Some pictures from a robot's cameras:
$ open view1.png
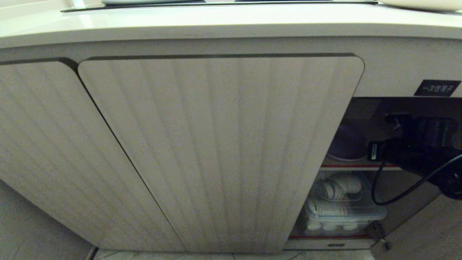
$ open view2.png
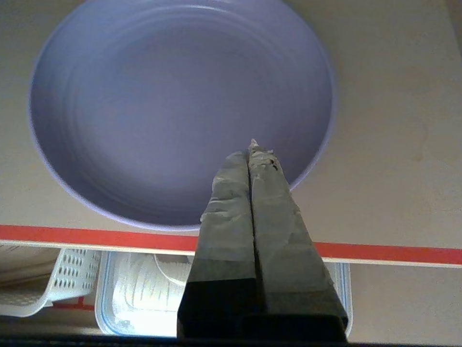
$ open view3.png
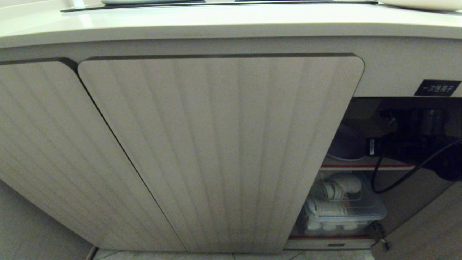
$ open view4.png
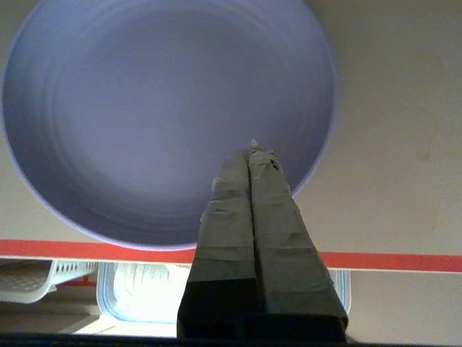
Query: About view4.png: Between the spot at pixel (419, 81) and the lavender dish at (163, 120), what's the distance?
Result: approx 7.3 inches
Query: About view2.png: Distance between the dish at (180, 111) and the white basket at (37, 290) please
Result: 13.6 inches or so.
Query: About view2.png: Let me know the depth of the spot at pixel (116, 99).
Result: Its depth is about 8.9 inches.
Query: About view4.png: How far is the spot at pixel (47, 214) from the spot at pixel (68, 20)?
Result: Looks like 5.2 inches.
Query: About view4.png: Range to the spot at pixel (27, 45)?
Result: The spot at pixel (27, 45) sits about 7.6 inches away.
